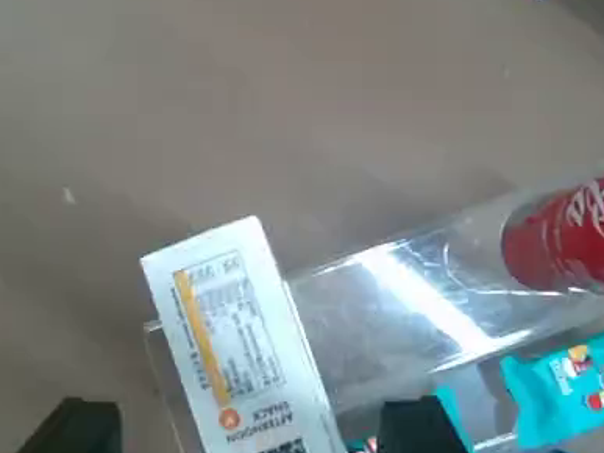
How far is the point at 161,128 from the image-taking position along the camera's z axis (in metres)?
0.482

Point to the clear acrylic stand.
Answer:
(412, 306)

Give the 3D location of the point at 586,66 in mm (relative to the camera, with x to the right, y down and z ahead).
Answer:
(232, -131, 494)

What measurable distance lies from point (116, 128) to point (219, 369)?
355 millimetres

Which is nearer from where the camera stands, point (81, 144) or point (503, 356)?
point (503, 356)

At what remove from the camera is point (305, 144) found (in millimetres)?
484

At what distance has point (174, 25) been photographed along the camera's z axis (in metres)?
0.489

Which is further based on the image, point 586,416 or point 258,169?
point 258,169

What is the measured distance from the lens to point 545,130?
19.26 inches

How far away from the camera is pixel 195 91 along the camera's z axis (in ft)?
1.592

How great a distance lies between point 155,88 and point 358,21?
174 millimetres

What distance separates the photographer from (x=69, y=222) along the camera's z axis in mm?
475

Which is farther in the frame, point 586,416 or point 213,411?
point 586,416

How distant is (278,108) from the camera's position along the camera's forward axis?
1.593ft

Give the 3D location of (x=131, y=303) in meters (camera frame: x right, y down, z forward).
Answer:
(-0.134, 0.061, 0.472)

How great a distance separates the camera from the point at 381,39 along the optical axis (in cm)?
49.2

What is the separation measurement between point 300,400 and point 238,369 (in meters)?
0.020

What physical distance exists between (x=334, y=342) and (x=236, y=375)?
0.161 metres
